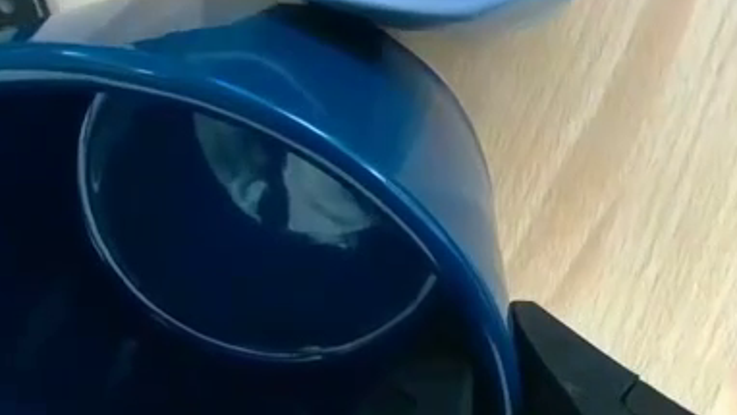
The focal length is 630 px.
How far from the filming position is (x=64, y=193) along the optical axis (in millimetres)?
139

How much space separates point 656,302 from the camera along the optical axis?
175mm

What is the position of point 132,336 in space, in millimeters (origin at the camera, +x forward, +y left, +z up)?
(148, 52, -29)

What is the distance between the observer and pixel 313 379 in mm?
149

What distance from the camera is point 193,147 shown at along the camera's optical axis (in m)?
0.146

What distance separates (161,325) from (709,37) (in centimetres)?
15.8

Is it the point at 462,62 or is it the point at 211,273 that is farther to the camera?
the point at 462,62

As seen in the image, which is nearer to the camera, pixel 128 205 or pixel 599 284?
pixel 128 205

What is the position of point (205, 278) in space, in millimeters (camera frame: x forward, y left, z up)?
(152, 38, -17)

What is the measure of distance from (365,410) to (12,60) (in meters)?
0.052

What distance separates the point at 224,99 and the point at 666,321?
154 millimetres

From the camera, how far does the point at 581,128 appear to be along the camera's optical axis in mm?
174

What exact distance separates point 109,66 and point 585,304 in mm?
151

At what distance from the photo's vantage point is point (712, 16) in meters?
0.160

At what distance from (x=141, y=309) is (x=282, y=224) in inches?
1.48

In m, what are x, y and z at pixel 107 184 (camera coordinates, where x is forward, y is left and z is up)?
(0.143, 0.056, 0.005)

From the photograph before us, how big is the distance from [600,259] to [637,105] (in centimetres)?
4.5

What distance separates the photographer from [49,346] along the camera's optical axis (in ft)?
0.443

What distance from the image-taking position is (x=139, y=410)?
0.459 ft

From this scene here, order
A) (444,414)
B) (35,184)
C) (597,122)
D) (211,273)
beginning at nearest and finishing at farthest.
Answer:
(444,414) → (35,184) → (211,273) → (597,122)

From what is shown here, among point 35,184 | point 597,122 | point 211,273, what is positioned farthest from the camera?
point 597,122

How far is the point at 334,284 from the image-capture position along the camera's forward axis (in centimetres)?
15.1

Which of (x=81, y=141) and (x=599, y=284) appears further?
(x=599, y=284)
